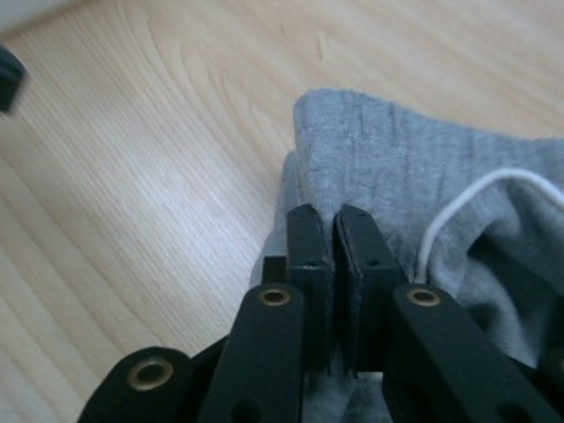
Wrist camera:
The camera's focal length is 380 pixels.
How far from the camera would you say the spot at (230, 201) is (m)?
Answer:
It's roughly 0.168 m from the lens.
i need the depth for the spot at (369, 247)
(Unit: m)
Answer:
0.084 m or so.
Depth estimate for the spot at (127, 265), please. (Unit: m)
Answer:
0.154 m.
what is distance of the spot at (60, 180) to the camera
(Unit: m)
Answer:
It's roughly 0.169 m from the lens.
does the camera sit more than 0.3 m from the spot at (80, 390)
True or false?
Answer:
false
How far is the spot at (365, 189) from me, looking through this camera (m)?
Answer:
I'd say 0.126 m.
For this image, determine the depth of the spot at (520, 295). (Unit: m)
Answer:
The spot at (520, 295) sits about 0.142 m away.
distance from the spot at (369, 247) to the spot at (80, 390) (m)?
Answer:
I'd say 0.117 m.
